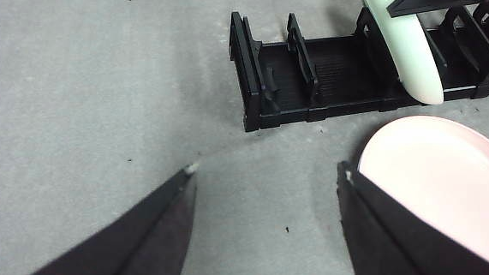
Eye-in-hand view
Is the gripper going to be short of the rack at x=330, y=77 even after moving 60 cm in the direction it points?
No.
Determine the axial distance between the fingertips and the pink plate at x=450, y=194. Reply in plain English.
Along where the gripper points, the separation between its tips and the pink plate at x=450, y=194 is 257 mm.
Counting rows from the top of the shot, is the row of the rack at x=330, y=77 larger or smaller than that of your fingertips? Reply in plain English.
The row number is smaller for the rack at x=330, y=77.
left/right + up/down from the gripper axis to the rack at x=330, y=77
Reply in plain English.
The alignment correction needed for the rack at x=330, y=77 in the gripper's own frame is 80 mm right and 99 mm down.
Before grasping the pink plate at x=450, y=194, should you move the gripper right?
Yes.
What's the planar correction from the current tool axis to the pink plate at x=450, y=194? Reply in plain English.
To center the pink plate at x=450, y=194 on the tool axis, the gripper moves 201 mm right and 197 mm down.
